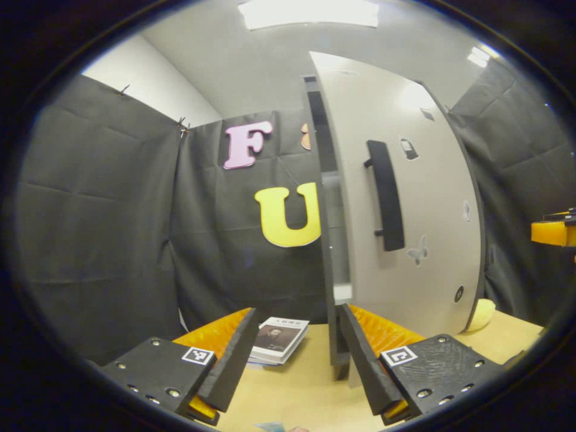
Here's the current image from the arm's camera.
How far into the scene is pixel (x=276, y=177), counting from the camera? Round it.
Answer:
98 cm
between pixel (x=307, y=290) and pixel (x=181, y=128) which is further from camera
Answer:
pixel (x=181, y=128)
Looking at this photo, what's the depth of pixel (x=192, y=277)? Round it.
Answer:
91 cm
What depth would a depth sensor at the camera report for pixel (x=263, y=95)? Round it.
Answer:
211 cm
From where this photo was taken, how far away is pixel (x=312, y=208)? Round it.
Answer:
89 cm
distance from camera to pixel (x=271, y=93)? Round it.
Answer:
210 cm
